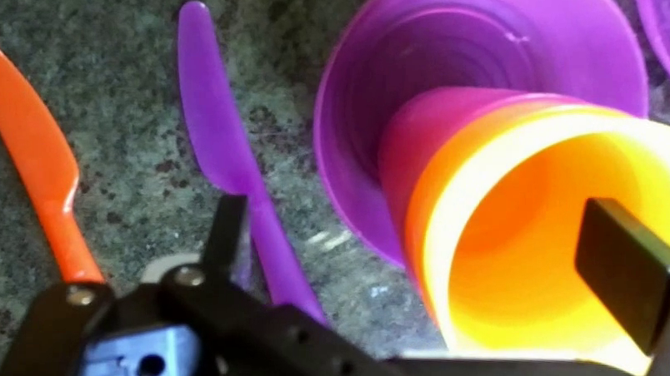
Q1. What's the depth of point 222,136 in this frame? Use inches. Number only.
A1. 9.8

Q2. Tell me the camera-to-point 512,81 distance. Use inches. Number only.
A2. 10.3

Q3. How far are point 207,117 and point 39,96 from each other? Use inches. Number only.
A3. 2.6

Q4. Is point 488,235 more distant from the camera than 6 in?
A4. Yes.

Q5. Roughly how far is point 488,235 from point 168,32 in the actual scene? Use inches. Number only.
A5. 5.9

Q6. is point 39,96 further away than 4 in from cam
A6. Yes.

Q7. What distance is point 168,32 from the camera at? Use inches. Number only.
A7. 9.3

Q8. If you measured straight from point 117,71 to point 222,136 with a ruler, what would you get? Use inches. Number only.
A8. 1.9

